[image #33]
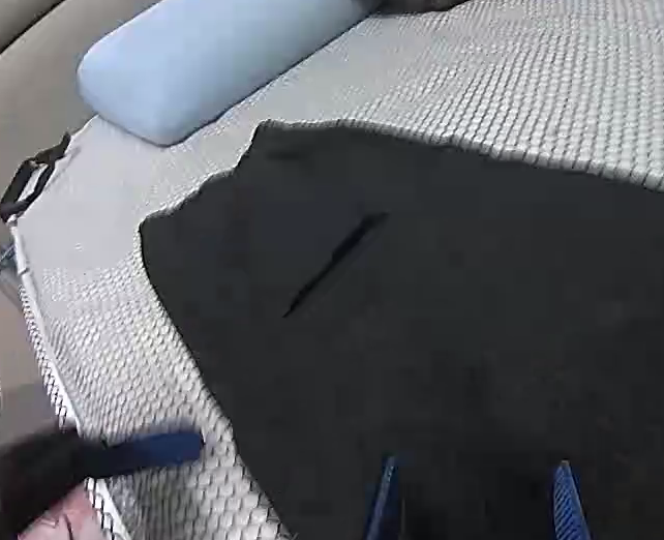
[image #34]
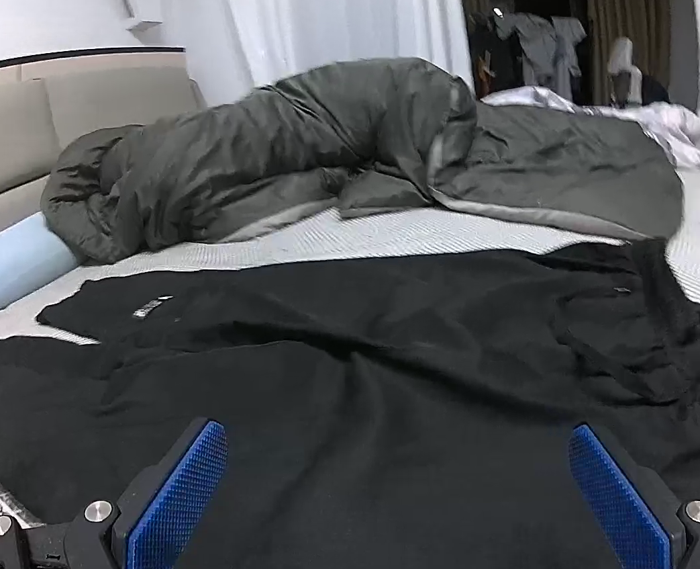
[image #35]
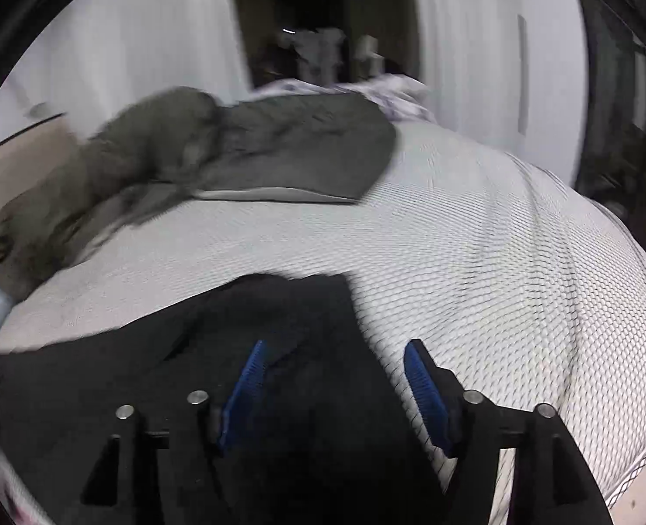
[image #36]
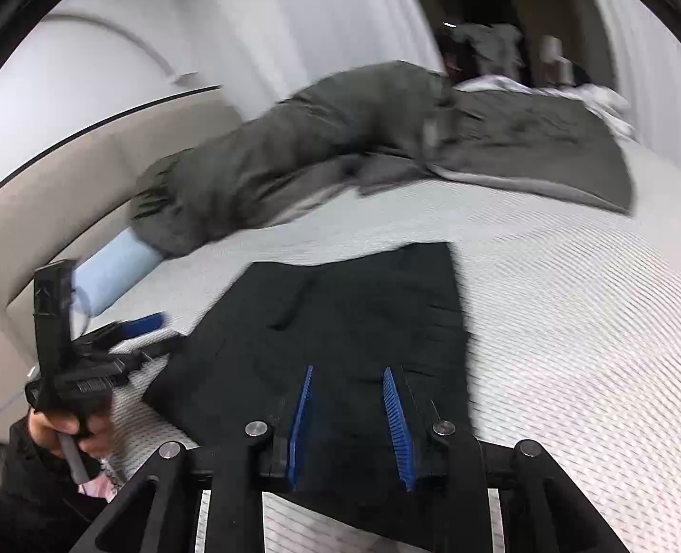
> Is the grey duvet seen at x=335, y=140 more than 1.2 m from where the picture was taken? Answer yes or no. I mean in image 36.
no
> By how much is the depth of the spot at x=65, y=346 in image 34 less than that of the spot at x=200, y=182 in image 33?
0.194 m
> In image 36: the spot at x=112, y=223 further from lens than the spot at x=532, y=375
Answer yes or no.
yes
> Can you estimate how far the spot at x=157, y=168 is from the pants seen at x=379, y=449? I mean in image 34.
0.771 m
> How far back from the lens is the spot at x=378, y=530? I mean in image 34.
0.173 m
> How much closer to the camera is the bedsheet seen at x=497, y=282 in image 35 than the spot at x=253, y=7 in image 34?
1.399 m
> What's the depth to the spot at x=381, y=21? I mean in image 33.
0.730 m
